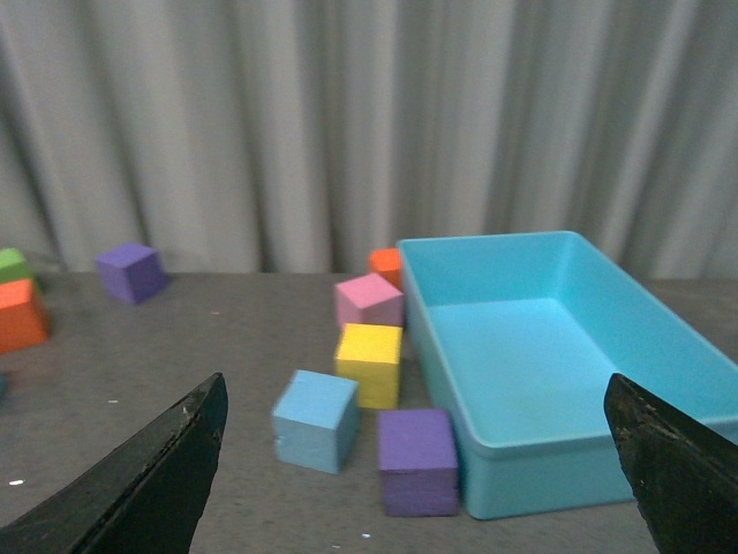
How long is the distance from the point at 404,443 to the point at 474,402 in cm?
14.4

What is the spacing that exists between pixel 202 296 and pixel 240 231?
111 mm

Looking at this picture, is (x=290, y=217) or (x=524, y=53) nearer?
(x=524, y=53)

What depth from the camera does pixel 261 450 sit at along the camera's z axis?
426 mm

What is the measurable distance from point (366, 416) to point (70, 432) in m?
0.29

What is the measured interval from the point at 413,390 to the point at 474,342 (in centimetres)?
11.4

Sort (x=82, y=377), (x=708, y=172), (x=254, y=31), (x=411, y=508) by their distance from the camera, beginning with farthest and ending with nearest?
1. (x=708, y=172)
2. (x=254, y=31)
3. (x=82, y=377)
4. (x=411, y=508)

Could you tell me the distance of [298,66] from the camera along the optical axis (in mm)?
570

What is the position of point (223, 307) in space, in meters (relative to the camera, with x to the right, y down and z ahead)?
(-0.201, 0.034, 0.630)

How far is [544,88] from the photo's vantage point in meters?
0.62

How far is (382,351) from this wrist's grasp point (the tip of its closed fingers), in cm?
35.1

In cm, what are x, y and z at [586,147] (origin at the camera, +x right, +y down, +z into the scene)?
(29.6, -18.5, 62.3)

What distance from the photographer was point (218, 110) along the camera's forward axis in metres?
0.59

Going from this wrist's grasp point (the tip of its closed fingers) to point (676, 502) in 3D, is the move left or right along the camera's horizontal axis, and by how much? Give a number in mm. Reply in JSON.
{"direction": "right", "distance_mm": 45}

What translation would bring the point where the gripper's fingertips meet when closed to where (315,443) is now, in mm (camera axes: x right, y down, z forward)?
(-54, 114, 287)

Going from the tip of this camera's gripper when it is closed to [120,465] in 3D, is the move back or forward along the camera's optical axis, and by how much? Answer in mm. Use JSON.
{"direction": "back", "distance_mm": 30}

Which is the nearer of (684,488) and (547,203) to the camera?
(684,488)

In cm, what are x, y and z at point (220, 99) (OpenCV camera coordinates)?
(-19.2, -23.6, 59.0)

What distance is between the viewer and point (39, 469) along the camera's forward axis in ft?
1.34

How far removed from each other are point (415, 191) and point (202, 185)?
310 mm

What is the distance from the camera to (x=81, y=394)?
48.8 cm

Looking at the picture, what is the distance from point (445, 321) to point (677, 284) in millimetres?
373

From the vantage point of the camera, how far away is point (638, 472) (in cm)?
8.8

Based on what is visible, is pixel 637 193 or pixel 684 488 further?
pixel 637 193

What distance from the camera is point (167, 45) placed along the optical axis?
54.5 cm

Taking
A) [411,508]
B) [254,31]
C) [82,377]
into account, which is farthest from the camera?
[254,31]

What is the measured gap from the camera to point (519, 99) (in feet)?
2.05
